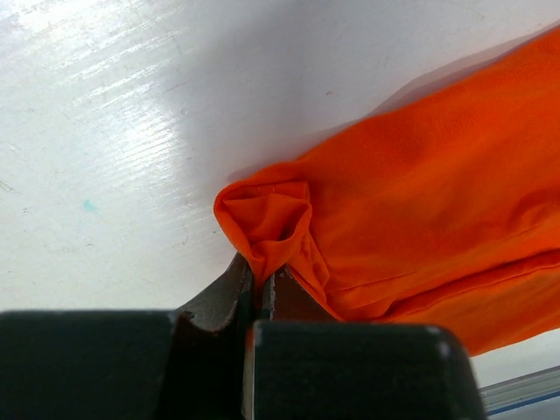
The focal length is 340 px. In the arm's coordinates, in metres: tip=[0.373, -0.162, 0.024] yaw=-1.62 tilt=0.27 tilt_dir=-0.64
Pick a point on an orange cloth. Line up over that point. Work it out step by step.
Orange cloth: pixel (421, 216)
Going straight down, the gripper lands at: (261, 232)
Offset right in the image: about 0.075 m
Offset up in the image: about 0.007 m
Image right, in the arm's axes = (cos(yaw), sin(yaw)) = (cos(-1.62), sin(-1.62)) = (-0.049, -0.999)
Image up, in the arm's axes = (-sin(yaw), cos(yaw)) = (0.999, -0.049)
Move = offset right * image right + offset up * image up = 0.075 * (-0.049, -0.999) + 0.007 * (0.999, -0.049) = (0.003, -0.075) m
Target = tip + move = (0.373, -0.162) + (0.003, -0.075) = (0.376, -0.237) m
Length of the move = sqrt(0.003^2 + (-0.075)^2) = 0.075 m
Lined up already (within 0.02 m)? 0.075 >= 0.02, so no
